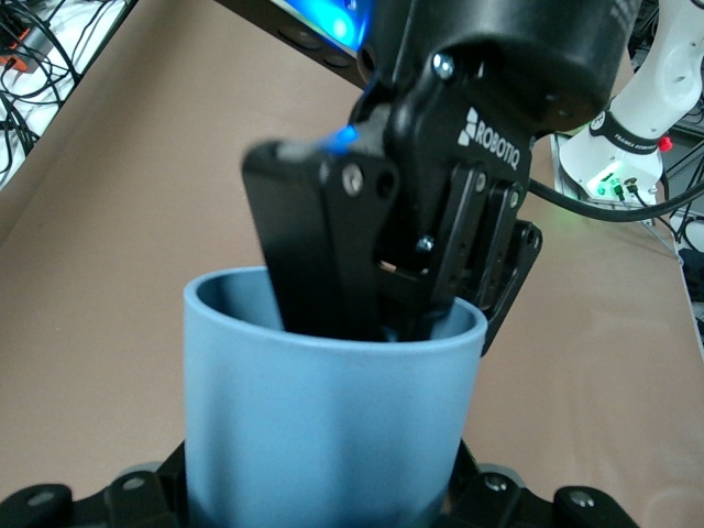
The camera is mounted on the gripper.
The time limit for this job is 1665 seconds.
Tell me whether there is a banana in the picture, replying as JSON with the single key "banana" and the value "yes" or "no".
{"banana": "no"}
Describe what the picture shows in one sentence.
A black robotic gripper reaches over the rim of a light blue cup above a tan surface, with part of a white robot arm and some cables in the background.
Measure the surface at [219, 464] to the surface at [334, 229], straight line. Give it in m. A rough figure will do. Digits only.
0.06
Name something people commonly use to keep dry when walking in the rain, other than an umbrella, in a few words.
A waterproof raincoat
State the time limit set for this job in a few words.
1665 seconds
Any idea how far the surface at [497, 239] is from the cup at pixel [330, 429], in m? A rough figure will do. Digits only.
0.09
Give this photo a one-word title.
Grasp
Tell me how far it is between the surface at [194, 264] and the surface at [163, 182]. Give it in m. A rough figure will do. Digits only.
0.16
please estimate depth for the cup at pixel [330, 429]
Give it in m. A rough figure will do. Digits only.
0.08
